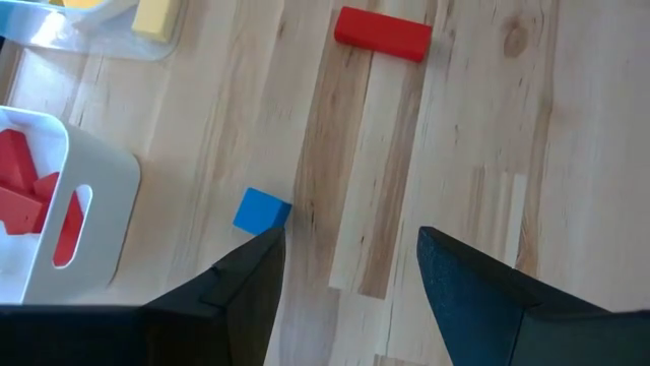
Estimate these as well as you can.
<question>The small blue cube sits on which side of the fingers, left or right?</question>
<answer>Should be left.</answer>
<question>The red block at (23, 207) sits on which side of the fingers, left or right?</question>
<answer>Should be left.</answer>
<question>How much does the wrist need to advance for the fingertips to be even with the small blue cube?</question>
<answer>12.2 centimeters or so.</answer>
<question>The red block at (23, 207) — how far ahead of the fingertips along the approach axis?</question>
<answer>The red block at (23, 207) is 14.1 centimeters ahead.</answer>
